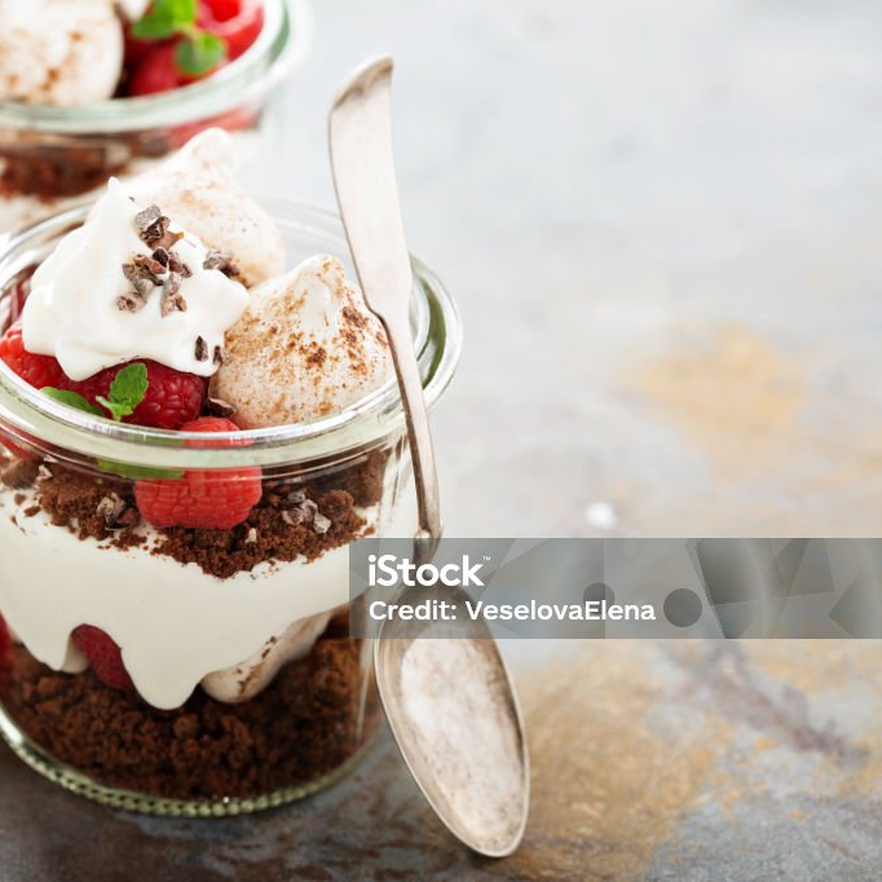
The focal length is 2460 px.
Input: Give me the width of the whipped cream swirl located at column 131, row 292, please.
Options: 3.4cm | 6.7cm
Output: 3.4cm
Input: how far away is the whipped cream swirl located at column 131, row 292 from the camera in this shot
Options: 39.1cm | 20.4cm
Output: 39.1cm
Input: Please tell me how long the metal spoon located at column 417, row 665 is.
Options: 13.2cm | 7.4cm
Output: 13.2cm
